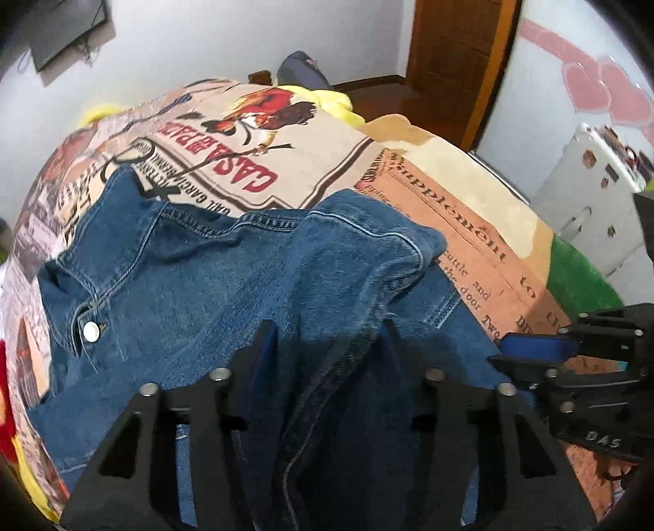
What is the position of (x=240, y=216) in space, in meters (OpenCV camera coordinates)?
(-0.070, -0.038, 0.193)

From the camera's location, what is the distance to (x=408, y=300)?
0.150 m

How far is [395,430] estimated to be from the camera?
0.290 ft

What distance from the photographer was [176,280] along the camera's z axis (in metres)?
0.168

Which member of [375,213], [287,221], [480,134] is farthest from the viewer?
[480,134]

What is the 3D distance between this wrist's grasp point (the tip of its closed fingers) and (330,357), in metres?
0.027

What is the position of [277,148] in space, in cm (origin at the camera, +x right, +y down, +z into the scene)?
(-5.9, -13.3, 26.7)

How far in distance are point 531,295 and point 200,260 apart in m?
0.279

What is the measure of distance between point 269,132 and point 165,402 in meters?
0.310

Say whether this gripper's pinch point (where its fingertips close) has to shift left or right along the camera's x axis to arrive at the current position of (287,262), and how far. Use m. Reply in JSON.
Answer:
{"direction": "left", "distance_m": 0.022}

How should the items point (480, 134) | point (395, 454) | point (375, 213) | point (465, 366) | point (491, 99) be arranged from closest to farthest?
1. point (395, 454)
2. point (465, 366)
3. point (375, 213)
4. point (491, 99)
5. point (480, 134)

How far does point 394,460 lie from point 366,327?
0.217 feet

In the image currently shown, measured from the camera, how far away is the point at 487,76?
2.157 feet

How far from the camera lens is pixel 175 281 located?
167 millimetres

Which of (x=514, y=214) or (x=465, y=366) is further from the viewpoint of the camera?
(x=514, y=214)

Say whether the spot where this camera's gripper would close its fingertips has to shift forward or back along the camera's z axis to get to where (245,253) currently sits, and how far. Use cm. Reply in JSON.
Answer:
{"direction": "forward", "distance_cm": 5.4}

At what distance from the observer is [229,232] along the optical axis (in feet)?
0.619

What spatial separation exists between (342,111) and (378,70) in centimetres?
178.5

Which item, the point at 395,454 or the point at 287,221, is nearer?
the point at 395,454

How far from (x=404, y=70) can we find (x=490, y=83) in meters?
1.227

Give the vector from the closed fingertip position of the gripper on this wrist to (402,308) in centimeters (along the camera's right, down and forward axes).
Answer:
(4.6, -0.7, 1.6)

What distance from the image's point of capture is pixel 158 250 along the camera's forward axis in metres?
0.164

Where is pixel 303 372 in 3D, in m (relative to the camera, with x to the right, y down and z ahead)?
(-0.010, 0.048, 0.103)

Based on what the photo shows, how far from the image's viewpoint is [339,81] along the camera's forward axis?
1441mm

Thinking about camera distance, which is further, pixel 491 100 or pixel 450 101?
pixel 450 101

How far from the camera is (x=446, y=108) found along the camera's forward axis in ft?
4.749

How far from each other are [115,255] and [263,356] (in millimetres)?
170
